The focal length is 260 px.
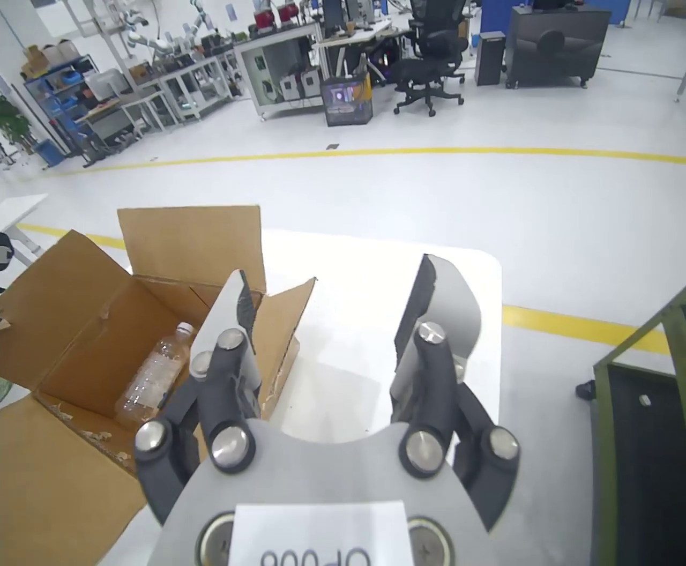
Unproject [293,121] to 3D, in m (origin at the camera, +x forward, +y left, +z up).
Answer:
(3.177, 0.484, 1.947)

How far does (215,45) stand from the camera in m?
4.534

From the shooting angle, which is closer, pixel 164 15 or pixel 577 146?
pixel 577 146

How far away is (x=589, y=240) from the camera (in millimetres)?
1205

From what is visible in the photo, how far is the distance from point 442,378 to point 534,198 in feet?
6.247

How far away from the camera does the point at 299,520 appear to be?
50 millimetres

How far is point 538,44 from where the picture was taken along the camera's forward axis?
2.239 metres

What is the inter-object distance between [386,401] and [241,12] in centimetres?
674.3

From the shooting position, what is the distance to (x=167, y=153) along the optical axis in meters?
3.513

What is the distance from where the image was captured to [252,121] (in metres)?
3.576

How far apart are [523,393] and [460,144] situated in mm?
1939

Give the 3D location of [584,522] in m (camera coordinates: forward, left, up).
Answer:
(0.620, -0.722, -0.694)

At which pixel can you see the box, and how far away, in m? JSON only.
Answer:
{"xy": [69, 301], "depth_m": 0.383}

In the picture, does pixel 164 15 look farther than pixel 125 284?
Yes

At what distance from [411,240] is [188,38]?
18.157ft

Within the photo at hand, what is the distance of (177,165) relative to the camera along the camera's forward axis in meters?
3.079

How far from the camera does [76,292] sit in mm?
390

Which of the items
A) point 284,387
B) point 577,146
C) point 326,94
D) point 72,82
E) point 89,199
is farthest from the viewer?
point 72,82
